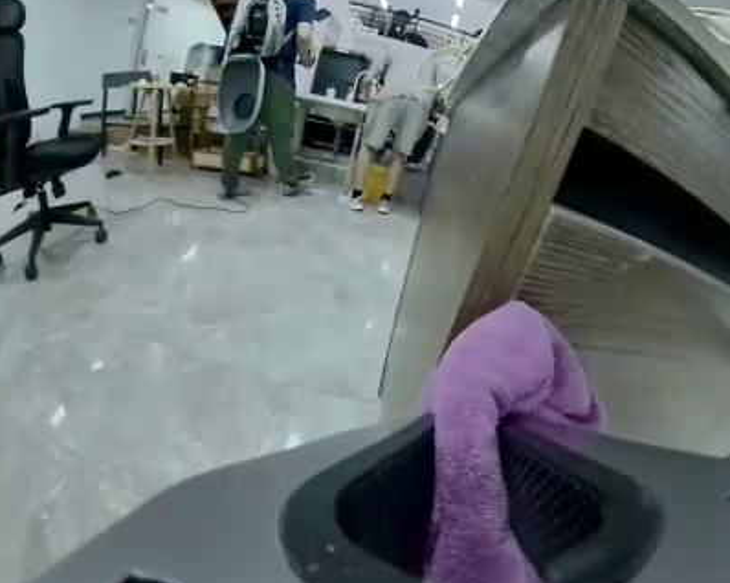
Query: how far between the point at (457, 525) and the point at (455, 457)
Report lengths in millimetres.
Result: 27 mm
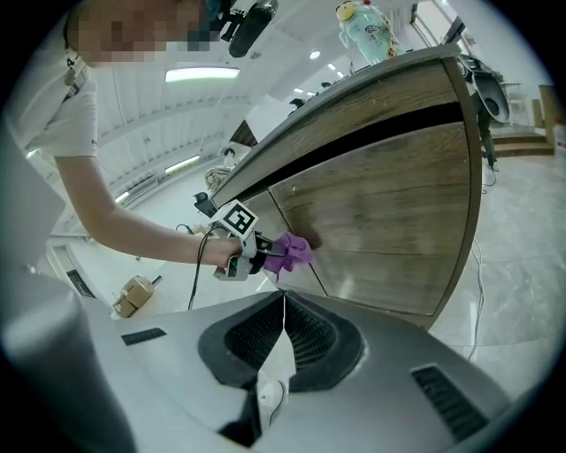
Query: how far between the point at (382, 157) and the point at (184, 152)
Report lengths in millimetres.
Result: 4779 mm
